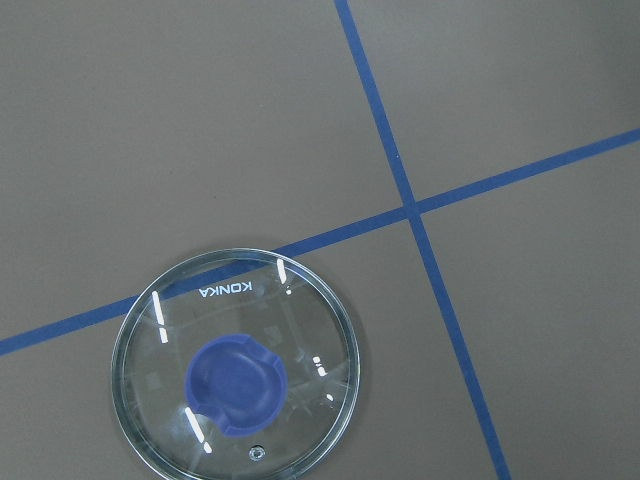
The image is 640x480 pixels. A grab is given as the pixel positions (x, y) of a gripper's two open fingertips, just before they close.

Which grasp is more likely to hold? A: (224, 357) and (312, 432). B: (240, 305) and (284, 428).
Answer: B

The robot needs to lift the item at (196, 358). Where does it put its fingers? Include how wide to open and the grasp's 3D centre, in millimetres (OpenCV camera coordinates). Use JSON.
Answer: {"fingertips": [[176, 361], [299, 384]], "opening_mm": 84, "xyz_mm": [-55, 89, 314]}

